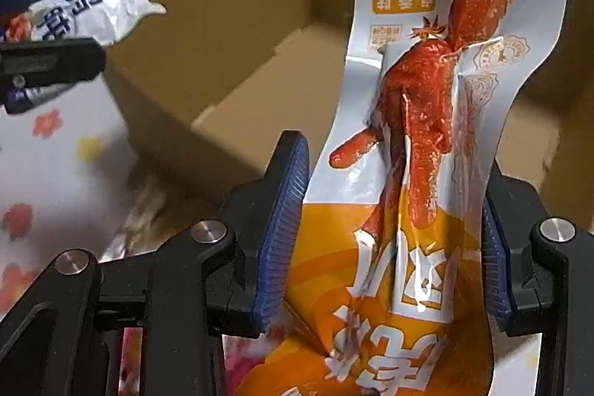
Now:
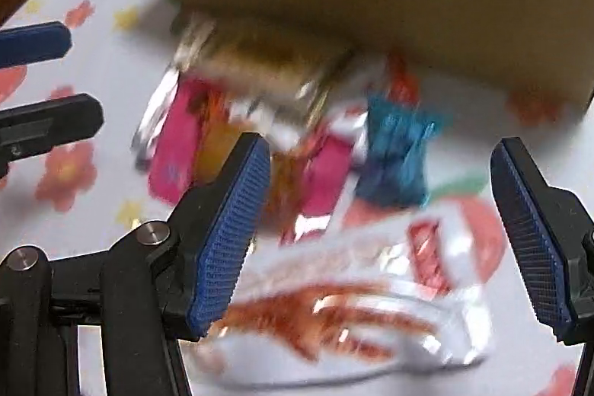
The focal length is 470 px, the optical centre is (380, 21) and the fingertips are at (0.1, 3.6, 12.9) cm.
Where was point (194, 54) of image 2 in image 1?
[143, 226]
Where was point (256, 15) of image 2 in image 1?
[208, 199]
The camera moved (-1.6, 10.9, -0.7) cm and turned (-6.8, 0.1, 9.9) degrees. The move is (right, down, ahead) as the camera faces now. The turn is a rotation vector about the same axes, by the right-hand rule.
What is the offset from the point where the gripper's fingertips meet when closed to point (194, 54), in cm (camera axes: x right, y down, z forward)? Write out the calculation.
Same point in image 1: (143, 226)
Lens distortion: too large to triangulate
Depth ≈ 28.9 cm
Right of the camera ≈ -12.1 cm
Down from the camera ≈ 2.2 cm
Offset = (right, down, depth) − fingertips = (-12.1, 2.2, 28.9) − (0.1, 3.6, 12.9) = (-12.2, -1.4, 16.0) cm
Between the fingers? no
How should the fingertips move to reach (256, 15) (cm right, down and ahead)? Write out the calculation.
Same point in image 1: (208, 199)
Lens distortion: too large to triangulate
Depth ≈ 30.8 cm
Right of the camera ≈ -8.3 cm
Down from the camera ≈ -0.4 cm
Offset = (right, down, depth) − fingertips = (-8.3, -0.4, 30.8) − (0.1, 3.6, 12.9) = (-8.4, -4.0, 17.9) cm
Between the fingers? no
